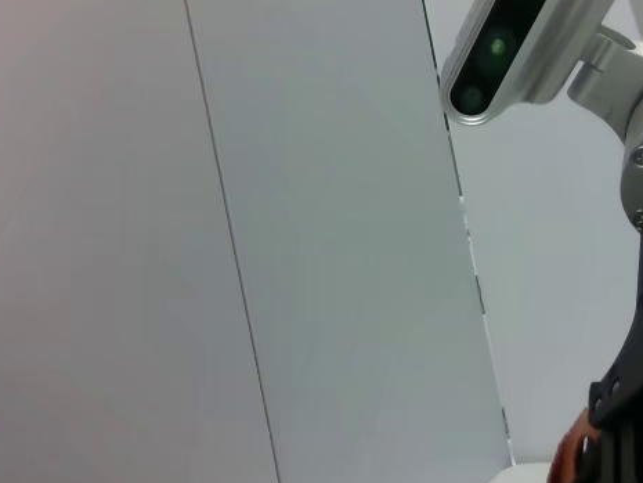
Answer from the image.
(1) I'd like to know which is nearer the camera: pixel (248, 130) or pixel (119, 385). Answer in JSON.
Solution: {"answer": "pixel (119, 385)"}
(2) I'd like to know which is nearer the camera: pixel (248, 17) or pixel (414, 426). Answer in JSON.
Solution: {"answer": "pixel (248, 17)"}
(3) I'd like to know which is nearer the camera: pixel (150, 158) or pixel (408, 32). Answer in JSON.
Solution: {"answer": "pixel (150, 158)"}
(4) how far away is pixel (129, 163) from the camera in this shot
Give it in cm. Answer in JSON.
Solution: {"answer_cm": 54.1}
